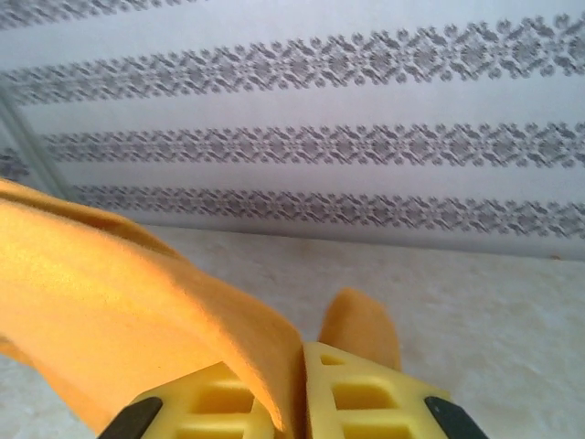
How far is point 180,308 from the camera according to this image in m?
0.078

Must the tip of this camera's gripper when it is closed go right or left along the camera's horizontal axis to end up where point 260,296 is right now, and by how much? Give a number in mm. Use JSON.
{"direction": "left", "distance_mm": 57}

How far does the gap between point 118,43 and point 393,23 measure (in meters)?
0.442

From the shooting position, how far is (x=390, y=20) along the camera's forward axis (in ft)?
1.527

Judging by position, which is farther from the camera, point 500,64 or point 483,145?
point 483,145

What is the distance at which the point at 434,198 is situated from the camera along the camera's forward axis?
0.612m

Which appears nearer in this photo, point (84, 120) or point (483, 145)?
point (483, 145)

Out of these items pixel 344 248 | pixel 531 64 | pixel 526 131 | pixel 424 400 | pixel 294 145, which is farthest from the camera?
pixel 344 248

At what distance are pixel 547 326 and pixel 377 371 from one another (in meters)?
0.573

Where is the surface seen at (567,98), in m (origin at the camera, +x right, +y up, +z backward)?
(0.358, 0.163, -0.463)

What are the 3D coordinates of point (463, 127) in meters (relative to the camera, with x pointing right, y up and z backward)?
(0.252, 0.141, -0.525)

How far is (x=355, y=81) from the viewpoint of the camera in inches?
20.78

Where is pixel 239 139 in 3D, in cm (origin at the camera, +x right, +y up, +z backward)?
(-9.5, 15.1, -64.8)

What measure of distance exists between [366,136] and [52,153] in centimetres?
70.2

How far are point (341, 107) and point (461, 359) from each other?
407 mm

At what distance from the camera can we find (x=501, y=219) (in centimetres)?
60.2

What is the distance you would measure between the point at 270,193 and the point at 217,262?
176 millimetres

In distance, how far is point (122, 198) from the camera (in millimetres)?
841

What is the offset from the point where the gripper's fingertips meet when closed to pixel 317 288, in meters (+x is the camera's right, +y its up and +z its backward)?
(0.043, -0.079, -0.540)

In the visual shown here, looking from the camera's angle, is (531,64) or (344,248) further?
(344,248)

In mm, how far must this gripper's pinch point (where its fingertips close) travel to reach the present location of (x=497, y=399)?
476

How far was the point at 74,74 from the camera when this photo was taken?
656mm

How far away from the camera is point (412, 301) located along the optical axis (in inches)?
22.85

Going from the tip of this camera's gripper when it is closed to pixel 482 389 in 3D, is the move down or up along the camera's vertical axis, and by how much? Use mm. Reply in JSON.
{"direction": "down", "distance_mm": 179}

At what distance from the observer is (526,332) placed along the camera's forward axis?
1.672ft

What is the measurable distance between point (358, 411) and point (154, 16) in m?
0.639

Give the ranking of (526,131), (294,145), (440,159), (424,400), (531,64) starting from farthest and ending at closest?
(294,145) > (440,159) > (526,131) > (531,64) > (424,400)
